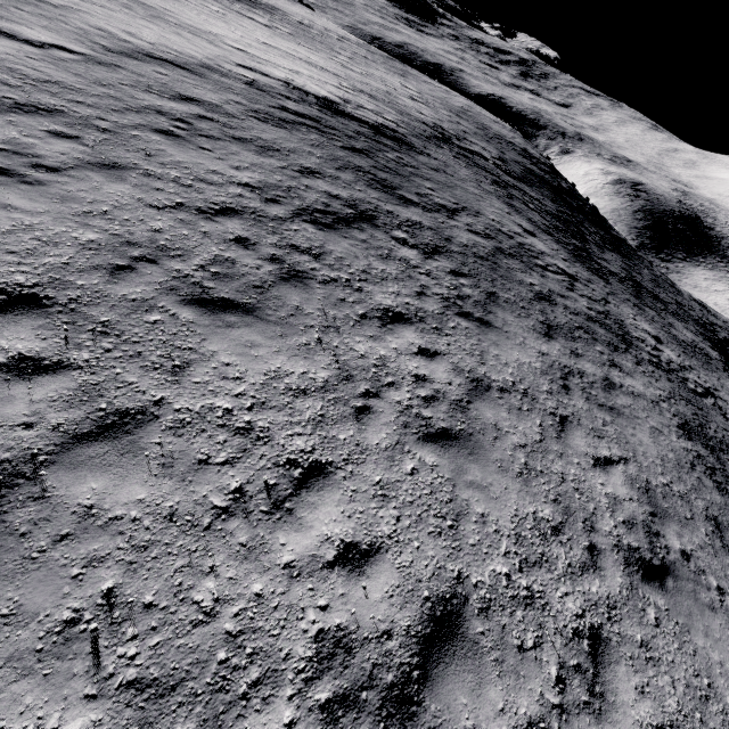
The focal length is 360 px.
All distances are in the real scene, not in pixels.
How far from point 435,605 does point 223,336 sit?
4393 millimetres

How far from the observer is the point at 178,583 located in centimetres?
326

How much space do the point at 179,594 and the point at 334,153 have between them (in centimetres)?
1290

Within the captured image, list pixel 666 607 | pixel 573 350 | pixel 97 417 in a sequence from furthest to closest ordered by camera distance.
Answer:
pixel 573 350, pixel 666 607, pixel 97 417

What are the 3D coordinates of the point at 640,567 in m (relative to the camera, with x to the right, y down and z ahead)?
(4.39, 3.23, 5.79)

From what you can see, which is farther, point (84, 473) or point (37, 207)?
point (37, 207)

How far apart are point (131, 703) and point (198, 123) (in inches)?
459

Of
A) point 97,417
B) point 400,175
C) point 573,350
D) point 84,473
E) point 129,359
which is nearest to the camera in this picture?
point 84,473

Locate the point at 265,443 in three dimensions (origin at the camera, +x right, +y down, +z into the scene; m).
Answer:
(-1.21, 0.97, 4.48)

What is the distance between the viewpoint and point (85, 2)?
42.1 ft

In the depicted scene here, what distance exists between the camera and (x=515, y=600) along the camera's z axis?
14.6ft

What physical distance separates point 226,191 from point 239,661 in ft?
26.8

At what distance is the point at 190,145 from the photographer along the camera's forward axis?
873 centimetres

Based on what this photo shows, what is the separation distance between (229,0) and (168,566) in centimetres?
3398

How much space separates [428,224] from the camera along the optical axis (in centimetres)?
1181

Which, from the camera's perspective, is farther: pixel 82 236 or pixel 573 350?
pixel 573 350

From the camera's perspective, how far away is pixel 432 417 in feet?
19.6

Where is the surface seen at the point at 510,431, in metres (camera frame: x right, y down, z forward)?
(2.67, 1.21, 6.64)

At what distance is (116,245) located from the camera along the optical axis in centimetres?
564

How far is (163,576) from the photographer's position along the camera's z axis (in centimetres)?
325

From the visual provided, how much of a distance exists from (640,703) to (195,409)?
6.31 m

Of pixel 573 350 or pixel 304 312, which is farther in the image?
pixel 573 350

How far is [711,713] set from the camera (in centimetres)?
461
